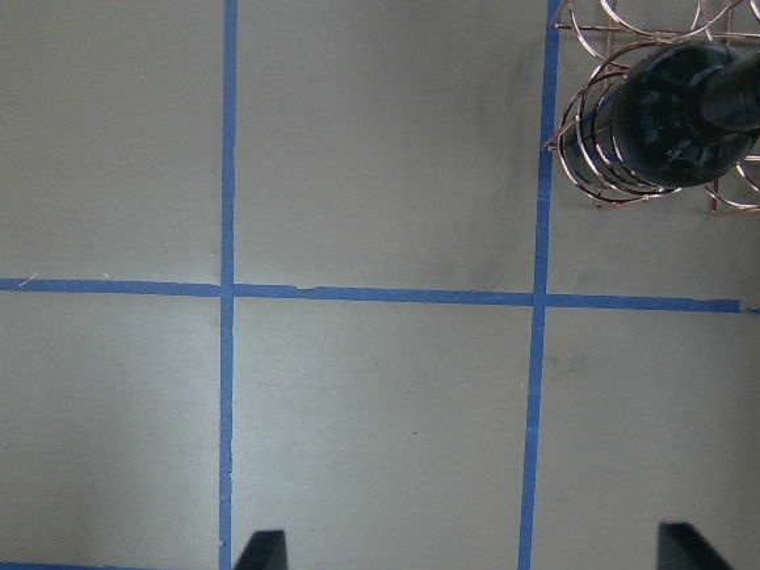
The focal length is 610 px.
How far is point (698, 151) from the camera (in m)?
0.286
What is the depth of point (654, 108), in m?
0.289
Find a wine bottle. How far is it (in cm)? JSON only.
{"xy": [677, 124], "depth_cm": 28.1}
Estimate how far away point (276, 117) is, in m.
0.463
